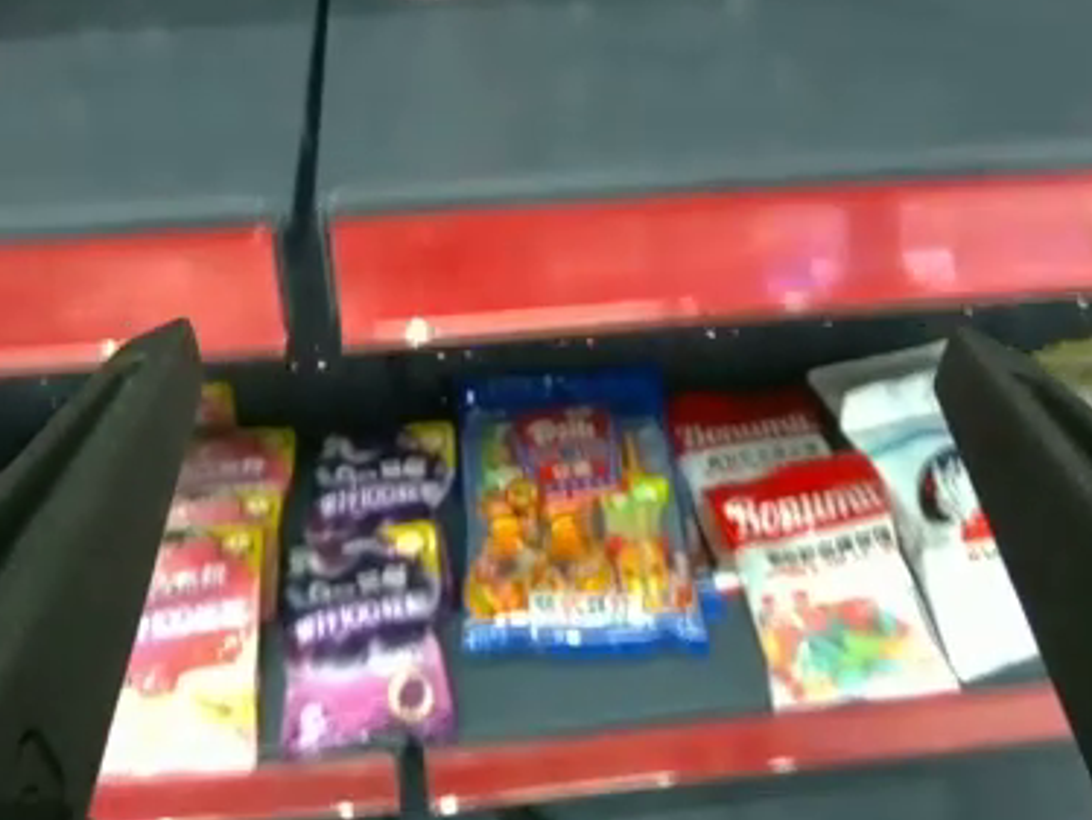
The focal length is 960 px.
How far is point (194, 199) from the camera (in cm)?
30.7
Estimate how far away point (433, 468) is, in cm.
72.5
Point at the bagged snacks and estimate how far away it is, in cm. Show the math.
Pixel: (564, 517)
Edges: (468, 512), (681, 512)
Size in the image = 681 - 468 = 213 px
Physical size ≈ 15.2 cm
Distance = focal length × physical size / size in the image = 960 × 15.2 / 213 = 68.5 cm
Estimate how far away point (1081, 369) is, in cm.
79.9
